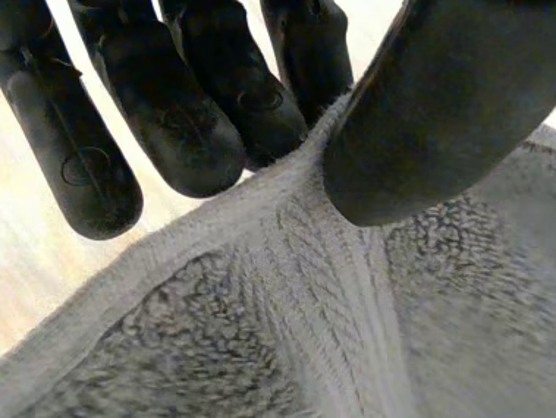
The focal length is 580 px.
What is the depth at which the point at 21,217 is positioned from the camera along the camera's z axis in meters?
0.533

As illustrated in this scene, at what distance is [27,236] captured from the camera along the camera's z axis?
53.0 cm

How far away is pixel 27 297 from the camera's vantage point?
1.697 ft

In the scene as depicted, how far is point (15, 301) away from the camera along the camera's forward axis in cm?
51.5

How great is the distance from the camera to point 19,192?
1.764ft
